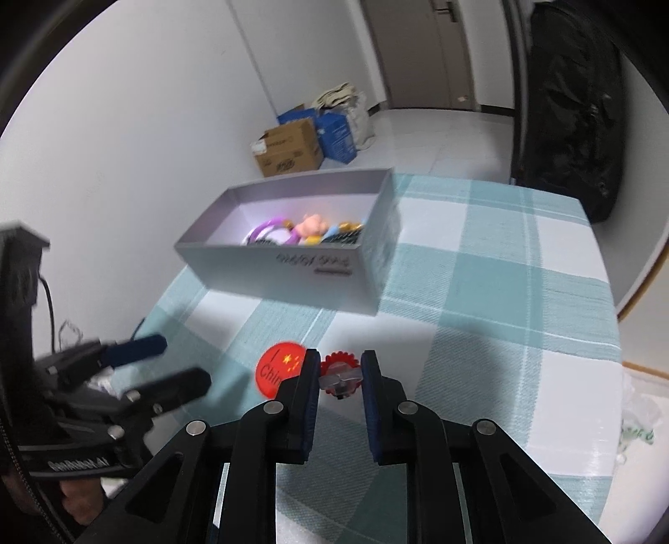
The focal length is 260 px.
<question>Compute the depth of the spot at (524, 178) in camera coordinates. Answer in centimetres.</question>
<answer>39.0 centimetres</answer>
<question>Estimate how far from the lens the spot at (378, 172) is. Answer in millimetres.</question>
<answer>186 millimetres</answer>
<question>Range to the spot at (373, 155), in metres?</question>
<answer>1.311 metres</answer>
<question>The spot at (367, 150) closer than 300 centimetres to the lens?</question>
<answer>yes</answer>
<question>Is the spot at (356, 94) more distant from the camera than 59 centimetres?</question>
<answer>yes</answer>
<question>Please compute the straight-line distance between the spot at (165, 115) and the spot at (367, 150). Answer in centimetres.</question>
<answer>113.4 centimetres</answer>
